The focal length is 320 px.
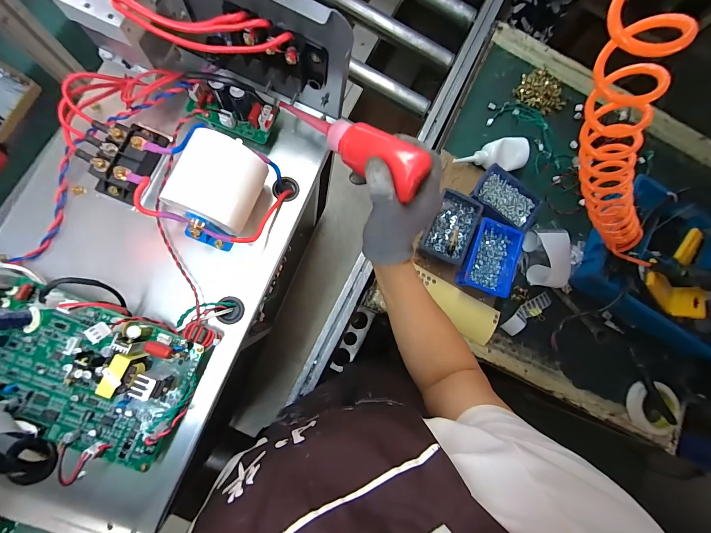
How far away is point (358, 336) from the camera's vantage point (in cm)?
71.7

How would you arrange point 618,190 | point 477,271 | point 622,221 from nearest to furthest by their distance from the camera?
point 618,190 < point 622,221 < point 477,271

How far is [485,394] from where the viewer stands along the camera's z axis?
1.225ft

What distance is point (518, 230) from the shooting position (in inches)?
26.55

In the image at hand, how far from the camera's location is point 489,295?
26.85 inches

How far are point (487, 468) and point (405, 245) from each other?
0.680 ft

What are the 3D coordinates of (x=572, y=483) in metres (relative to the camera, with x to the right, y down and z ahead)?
(0.142, 0.141, 0.209)

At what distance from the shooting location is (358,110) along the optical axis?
3.869 feet

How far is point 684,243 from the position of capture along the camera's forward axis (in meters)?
0.709

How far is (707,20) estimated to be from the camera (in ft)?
4.260

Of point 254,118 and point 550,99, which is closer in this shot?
point 254,118

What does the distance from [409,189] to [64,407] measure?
363mm

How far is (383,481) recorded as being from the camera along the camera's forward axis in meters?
0.231

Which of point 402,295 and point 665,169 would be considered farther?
point 665,169

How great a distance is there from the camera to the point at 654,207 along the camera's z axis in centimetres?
71.3

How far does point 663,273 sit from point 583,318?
0.196 metres

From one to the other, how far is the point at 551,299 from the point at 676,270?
27.4 centimetres

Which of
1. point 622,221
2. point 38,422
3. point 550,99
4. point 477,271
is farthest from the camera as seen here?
point 550,99

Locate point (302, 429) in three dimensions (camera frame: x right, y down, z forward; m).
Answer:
(-0.050, 0.153, 0.300)

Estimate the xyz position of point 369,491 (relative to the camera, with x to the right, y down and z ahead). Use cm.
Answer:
(1.0, 16.0, 22.8)

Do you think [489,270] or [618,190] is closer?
[618,190]

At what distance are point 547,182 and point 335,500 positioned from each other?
0.795 metres

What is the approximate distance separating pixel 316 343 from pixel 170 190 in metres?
0.451
